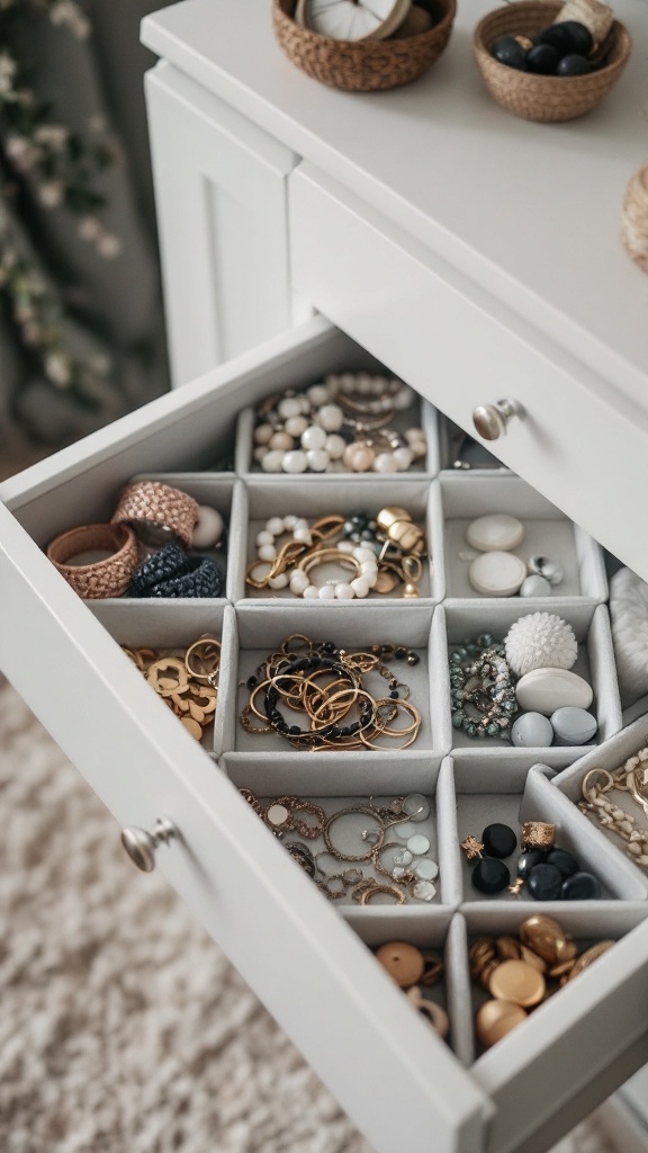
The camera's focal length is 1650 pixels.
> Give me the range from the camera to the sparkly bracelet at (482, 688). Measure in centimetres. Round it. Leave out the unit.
109
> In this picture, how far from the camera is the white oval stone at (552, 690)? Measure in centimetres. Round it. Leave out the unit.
106
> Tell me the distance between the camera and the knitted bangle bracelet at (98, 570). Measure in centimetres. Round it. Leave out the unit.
109
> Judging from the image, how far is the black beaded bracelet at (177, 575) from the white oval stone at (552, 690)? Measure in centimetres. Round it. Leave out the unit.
26
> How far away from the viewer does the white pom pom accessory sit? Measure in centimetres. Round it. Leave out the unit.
107
